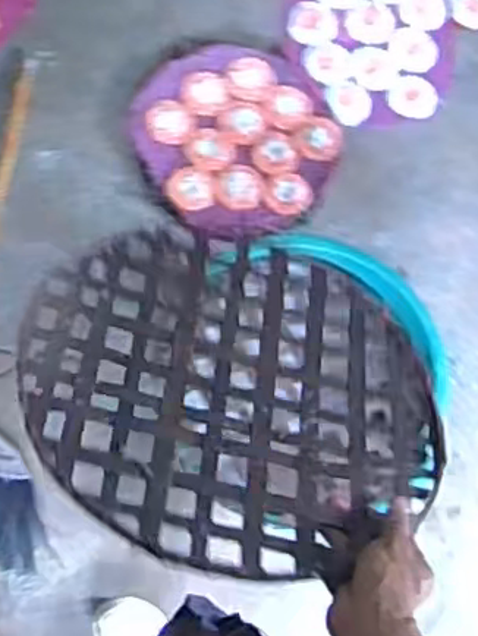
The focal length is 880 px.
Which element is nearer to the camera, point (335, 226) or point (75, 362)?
point (75, 362)

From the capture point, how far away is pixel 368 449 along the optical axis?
0.765m

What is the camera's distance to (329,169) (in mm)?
1524

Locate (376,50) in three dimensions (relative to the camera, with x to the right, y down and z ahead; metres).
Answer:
(0.244, -0.479, 1.611)

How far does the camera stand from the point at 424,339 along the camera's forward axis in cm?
129.2

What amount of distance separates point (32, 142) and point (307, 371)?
901mm

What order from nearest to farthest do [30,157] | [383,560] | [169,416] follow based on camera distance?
[383,560] → [169,416] → [30,157]

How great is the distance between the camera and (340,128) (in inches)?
60.70

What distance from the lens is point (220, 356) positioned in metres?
0.793

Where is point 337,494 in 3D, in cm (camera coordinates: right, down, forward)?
(8.1, 14.5, 72.0)

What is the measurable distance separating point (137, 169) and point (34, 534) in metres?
0.647

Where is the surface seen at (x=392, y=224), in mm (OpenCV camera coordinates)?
(264, -160, 1544)

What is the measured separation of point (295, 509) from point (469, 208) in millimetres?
957

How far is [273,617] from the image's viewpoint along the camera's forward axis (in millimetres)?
1287

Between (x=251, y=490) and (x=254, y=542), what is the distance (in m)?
0.049

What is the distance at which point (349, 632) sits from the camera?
0.622 metres

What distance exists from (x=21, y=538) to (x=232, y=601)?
1.120 feet

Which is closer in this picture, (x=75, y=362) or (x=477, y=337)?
(x=75, y=362)

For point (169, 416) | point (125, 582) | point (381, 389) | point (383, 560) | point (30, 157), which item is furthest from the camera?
point (30, 157)

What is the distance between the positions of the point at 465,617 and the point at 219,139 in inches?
34.52

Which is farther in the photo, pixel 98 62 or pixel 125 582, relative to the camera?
pixel 98 62

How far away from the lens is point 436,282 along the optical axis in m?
1.492

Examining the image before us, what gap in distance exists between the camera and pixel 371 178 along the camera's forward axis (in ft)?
5.153
